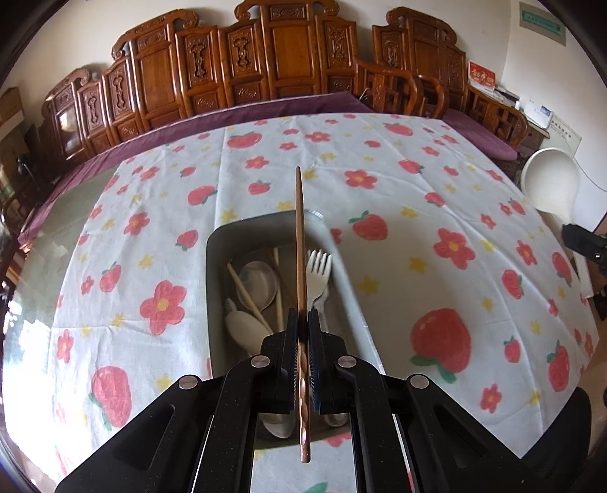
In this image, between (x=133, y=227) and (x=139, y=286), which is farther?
(x=133, y=227)

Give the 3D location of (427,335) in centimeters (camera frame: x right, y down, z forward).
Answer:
(13.0, 8.0, 21.0)

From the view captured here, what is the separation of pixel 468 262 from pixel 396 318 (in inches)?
5.67

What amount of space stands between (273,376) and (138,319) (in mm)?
241

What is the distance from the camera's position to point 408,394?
63 mm

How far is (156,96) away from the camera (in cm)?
80.9

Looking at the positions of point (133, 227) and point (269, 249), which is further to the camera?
point (133, 227)

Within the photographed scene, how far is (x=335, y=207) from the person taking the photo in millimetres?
319

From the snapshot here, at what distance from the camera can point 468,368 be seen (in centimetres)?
18.2

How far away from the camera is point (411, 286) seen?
24.4 cm

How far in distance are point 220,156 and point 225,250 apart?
0.28m

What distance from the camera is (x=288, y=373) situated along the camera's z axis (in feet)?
0.24

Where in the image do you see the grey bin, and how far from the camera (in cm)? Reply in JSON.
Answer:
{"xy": [216, 265], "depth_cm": 22.4}

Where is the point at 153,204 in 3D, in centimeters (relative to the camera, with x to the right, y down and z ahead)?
(-26.5, -9.5, 34.5)

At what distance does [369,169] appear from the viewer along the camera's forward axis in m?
0.38

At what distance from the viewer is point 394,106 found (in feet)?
2.35

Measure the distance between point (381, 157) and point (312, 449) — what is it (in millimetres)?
459

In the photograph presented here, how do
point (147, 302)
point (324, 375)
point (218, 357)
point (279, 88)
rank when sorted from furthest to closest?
point (279, 88)
point (147, 302)
point (218, 357)
point (324, 375)
